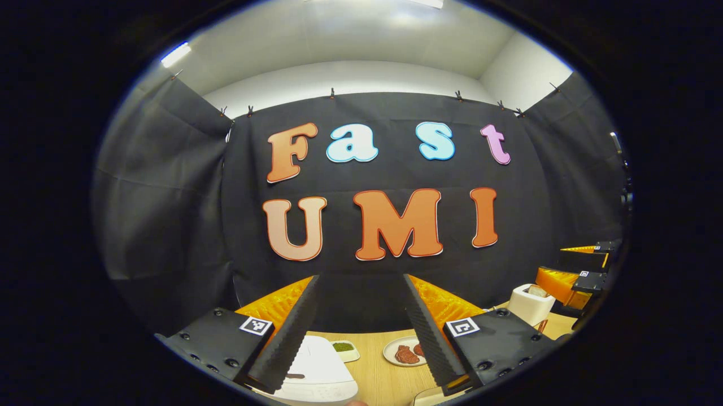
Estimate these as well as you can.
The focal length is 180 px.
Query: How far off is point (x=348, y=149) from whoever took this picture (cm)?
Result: 77.5 cm
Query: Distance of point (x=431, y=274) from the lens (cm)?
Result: 65.8 cm
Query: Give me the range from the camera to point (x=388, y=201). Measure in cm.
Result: 70.9 cm
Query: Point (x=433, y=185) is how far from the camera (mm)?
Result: 706 mm
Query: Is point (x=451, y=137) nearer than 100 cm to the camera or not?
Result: Yes
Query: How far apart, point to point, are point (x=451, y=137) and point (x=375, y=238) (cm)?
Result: 64.1 cm
